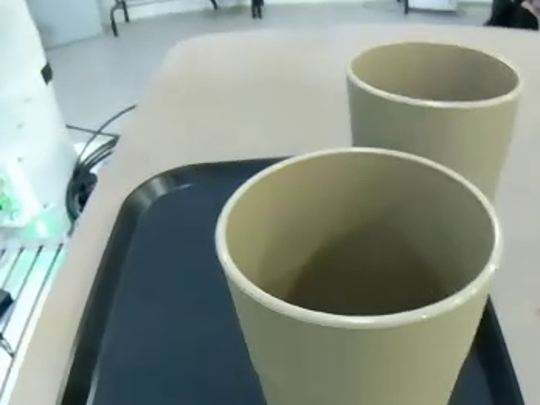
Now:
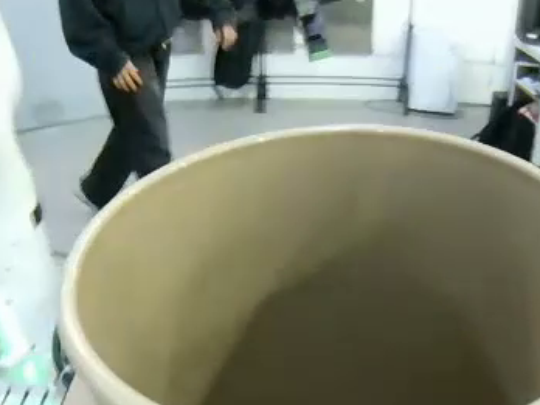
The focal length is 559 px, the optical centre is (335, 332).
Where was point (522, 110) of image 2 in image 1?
[524, 4]
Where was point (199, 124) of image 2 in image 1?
[197, 33]
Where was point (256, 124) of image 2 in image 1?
[255, 29]
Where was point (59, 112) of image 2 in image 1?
[54, 36]
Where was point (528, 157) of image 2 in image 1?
hidden
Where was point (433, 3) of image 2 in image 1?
out of view
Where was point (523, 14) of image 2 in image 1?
out of view
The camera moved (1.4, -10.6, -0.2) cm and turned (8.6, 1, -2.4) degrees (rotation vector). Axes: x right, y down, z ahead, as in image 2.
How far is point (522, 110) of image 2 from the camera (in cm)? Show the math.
Match in image 1: (524, 4)
Lens distortion: too large to triangulate
Depth by eye: about 274.9 cm
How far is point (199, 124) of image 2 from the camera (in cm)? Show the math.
Match in image 1: (197, 33)
Lens distortion: too large to triangulate
Depth by eye: about 337.8 cm
